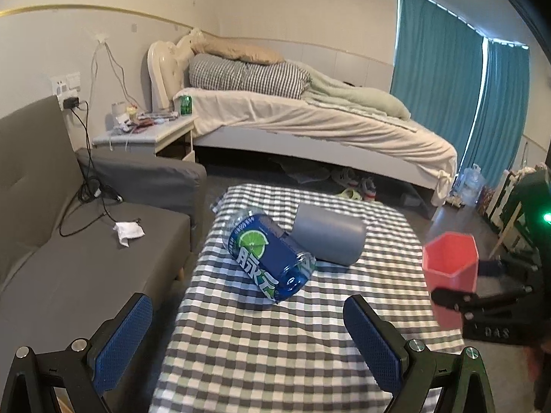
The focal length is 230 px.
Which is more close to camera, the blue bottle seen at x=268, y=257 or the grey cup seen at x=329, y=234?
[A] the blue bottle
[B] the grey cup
[A]
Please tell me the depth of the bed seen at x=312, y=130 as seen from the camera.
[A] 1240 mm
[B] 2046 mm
[A]
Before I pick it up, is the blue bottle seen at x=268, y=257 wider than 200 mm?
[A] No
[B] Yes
[A]
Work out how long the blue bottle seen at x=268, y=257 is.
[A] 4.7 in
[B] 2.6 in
[A]
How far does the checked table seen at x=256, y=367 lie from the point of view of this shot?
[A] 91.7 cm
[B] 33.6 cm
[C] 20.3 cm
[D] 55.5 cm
[C]
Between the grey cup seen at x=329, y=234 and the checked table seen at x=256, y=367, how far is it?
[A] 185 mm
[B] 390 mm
[A]
